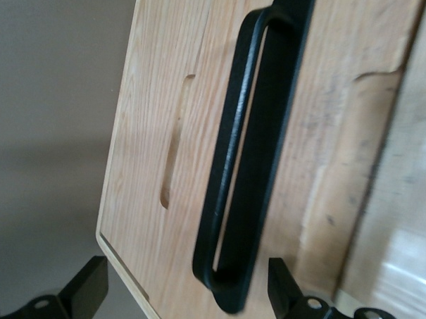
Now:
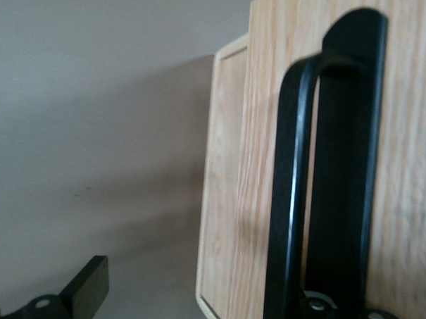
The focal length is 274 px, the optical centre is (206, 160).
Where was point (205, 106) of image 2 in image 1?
[123, 42]
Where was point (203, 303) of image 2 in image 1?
[101, 239]
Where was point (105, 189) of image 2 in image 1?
out of view
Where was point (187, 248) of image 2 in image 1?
[90, 187]
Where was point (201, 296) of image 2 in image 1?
[100, 233]
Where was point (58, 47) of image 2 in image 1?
out of view
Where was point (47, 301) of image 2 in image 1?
on the gripper
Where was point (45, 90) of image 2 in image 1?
out of view
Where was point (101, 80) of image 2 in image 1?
out of view
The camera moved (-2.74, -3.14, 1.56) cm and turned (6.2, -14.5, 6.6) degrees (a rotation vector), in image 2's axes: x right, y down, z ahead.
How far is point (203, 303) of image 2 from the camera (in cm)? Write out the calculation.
Match in image 1: (101, 239)
Lens distortion: small
Without the rotation = (101, 239) rotated by (-6.2, 14.5, -6.6) degrees = (183, 274)
Shift in y = 274 - 303 = -29 px
Pixels from centre = 274 - 160 = 114 px
Depth = (focal length × move down - pixels from centre × move ahead) / shift = (274 × (-3.14) - 114 × 1.56) / (-29) = (-860.36 - 177.84) / (-29) = -1038.2 / (-29) = 35.8 cm
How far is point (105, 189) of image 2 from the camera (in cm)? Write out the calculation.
Match in image 1: out of view, so can't triangulate
Depth ≈ 31.4 cm
